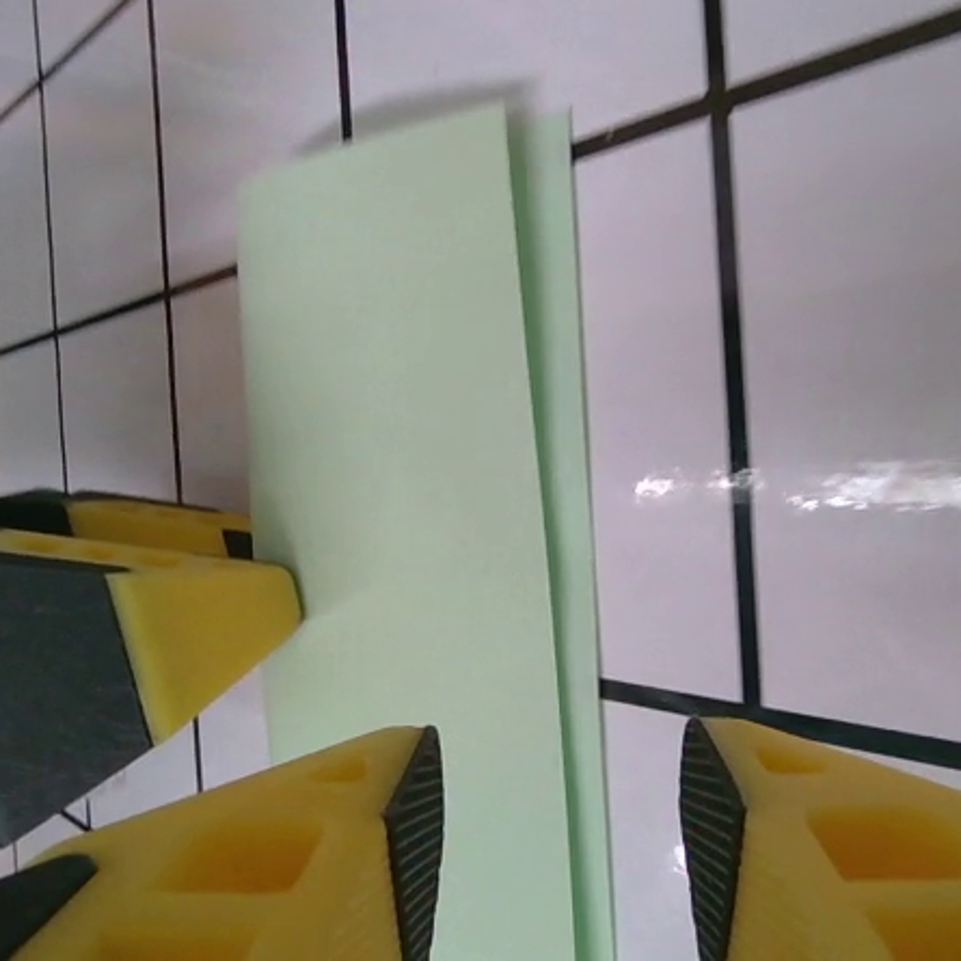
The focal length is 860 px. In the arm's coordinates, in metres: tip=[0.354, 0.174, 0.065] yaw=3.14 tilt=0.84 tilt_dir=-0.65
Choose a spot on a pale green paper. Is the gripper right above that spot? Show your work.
Pale green paper: pixel (398, 502)
Going straight down, the gripper lands at: (794, 667)
Offset right in the image ≈ -0.090 m
Offset up in the image ≈ 0.025 m
Image right, in the arm's axes = (cos(yaw), sin(yaw)) = (cos(3.14), sin(3.14)) = (-1.000, 0.002)
Image up, in the arm's axes = (-sin(yaw), cos(yaw)) = (-0.002, -1.000)
Move = offset right × image right + offset up × image up = -0.090 × (-1.000, 0.002) + 0.025 × (-0.002, -1.000) = (0.090, -0.025) m
Target = tip + move = (0.354, 0.174) + (0.090, -0.025) = (0.444, 0.149) m
Distance to move = √(0.090² + (-0.025)²) = 0.093 m
Lined up (within 0.02 m)? 0.093 ≥ 0.02, so no
